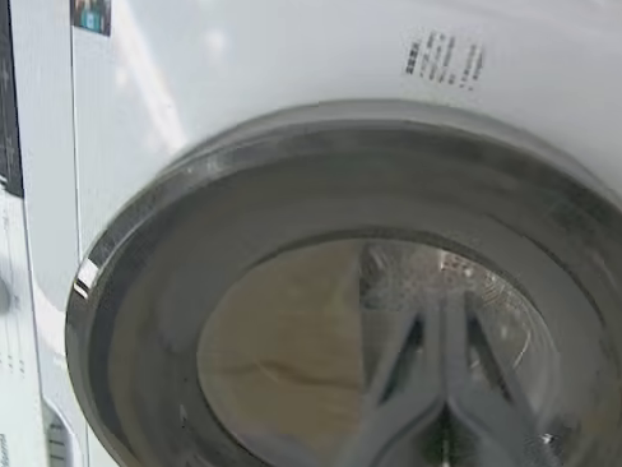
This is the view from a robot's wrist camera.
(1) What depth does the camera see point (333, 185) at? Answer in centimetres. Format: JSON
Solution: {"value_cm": 39.6}
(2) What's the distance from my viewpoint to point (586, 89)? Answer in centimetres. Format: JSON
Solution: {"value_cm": 38.6}
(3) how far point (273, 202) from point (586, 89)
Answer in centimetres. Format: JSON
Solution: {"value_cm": 21.4}
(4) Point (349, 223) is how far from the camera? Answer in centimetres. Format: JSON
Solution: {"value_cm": 42.4}
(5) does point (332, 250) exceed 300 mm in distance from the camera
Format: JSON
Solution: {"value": true}
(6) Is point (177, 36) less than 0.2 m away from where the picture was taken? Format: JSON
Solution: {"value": false}
